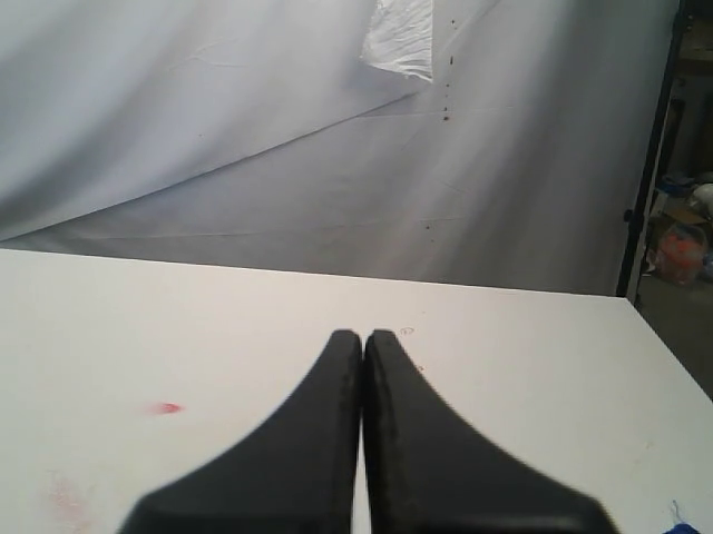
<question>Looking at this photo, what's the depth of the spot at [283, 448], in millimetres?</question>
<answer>approx. 69 millimetres</answer>
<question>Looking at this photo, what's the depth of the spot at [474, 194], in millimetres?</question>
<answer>approx. 1259 millimetres</answer>
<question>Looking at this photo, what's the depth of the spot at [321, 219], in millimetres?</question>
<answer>approx. 1299 millimetres</answer>
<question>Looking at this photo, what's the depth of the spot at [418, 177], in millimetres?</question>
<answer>approx. 1253 millimetres</answer>
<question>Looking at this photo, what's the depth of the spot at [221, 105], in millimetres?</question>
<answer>approx. 1197 millimetres</answer>
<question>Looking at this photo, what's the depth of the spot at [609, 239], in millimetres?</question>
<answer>approx. 1258 millimetres</answer>
